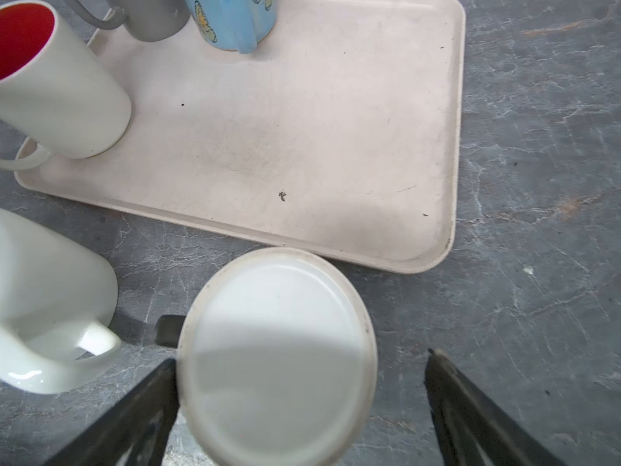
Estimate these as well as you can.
Measured from the fingertips in the gripper frame, the tray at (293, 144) lies 0.005 m left, 0.042 m up and 0.173 m forward.
Measured from the fingertips in the gripper frame, the grey mug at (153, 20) lies 0.152 m left, 0.142 m up and 0.275 m forward.
